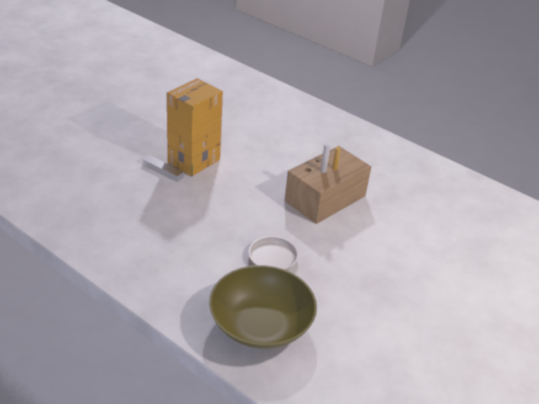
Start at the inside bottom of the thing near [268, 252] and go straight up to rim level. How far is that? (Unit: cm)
0.8
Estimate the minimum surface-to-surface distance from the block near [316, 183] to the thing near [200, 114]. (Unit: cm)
13.9
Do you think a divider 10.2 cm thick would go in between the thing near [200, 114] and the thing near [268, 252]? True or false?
True
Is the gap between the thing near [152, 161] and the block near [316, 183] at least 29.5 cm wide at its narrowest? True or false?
False
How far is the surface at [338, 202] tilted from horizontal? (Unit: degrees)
90
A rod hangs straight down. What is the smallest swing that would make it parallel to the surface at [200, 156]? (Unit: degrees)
0
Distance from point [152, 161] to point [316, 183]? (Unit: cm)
26.9
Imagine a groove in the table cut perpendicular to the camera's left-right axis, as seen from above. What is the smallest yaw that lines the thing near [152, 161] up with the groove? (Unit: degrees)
59
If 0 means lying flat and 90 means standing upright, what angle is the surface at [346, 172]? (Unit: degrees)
0
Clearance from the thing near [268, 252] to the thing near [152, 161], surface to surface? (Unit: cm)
18.2
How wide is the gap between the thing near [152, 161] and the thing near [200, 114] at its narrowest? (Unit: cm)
0.9
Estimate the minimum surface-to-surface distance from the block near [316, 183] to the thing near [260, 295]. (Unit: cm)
14.4
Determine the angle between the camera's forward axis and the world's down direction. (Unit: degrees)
51
